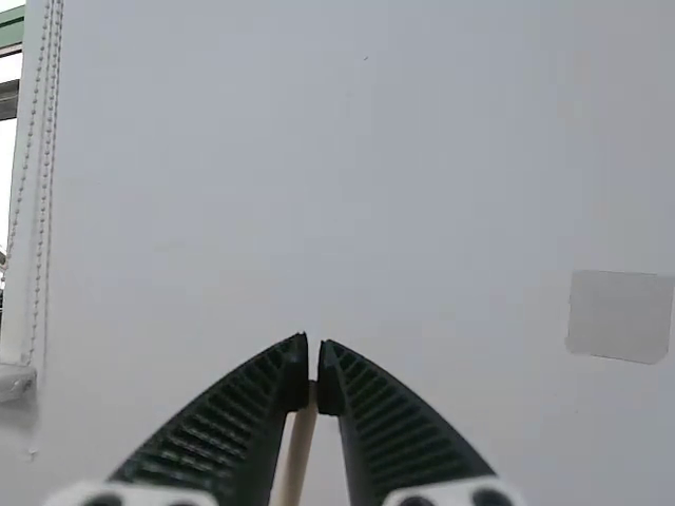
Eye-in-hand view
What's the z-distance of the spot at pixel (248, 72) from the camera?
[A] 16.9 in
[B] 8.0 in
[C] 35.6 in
A

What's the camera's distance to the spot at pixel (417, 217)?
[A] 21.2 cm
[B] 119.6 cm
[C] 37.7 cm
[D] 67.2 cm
C

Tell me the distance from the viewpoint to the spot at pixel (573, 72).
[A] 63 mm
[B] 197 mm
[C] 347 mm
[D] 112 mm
C

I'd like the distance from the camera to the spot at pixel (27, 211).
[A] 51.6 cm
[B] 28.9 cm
A

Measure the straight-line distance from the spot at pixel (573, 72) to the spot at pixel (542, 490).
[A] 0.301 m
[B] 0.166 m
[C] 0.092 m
A

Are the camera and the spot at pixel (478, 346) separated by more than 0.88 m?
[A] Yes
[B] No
B

